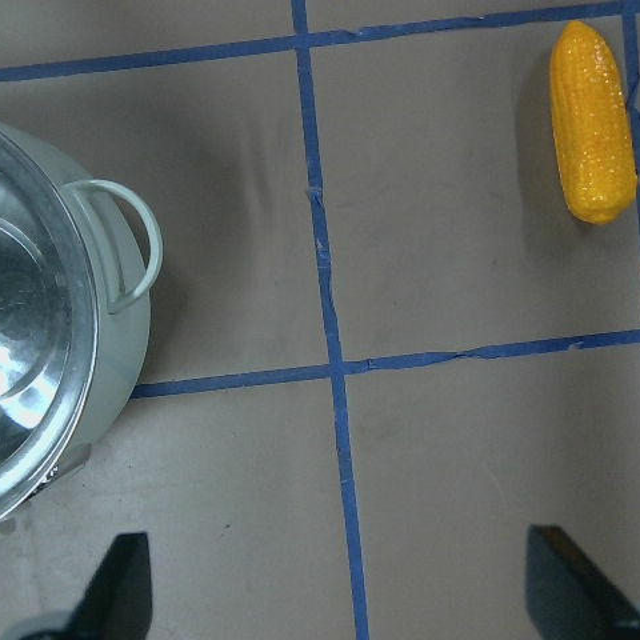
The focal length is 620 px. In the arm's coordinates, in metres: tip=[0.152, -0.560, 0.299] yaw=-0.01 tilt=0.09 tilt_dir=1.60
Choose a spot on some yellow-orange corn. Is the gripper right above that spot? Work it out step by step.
Yellow-orange corn: at (588, 112)
Where the gripper would land: (308, 395)
Error right in the image ~ 0.191 m
Error up in the image ~ 0.193 m
Image right, in the arm's axes = (cos(yaw), sin(yaw)) = (cos(-0.01), sin(-0.01)) = (1.000, -0.010)
Image up, in the arm's axes = (-sin(yaw), cos(yaw)) = (0.010, 1.000)
Move = error right * image right + error up * image up = 0.191 * (1.000, -0.010) + 0.193 * (0.010, 1.000) = (0.193, 0.191) m
New position = tip + move = (0.152, -0.560) + (0.193, 0.191) = (0.345, -0.369) m
Length of the move = sqrt(0.193**2 + 0.191**2) = 0.272 m
Lined up (within 0.02 m)? 0.272 >= 0.02, so no
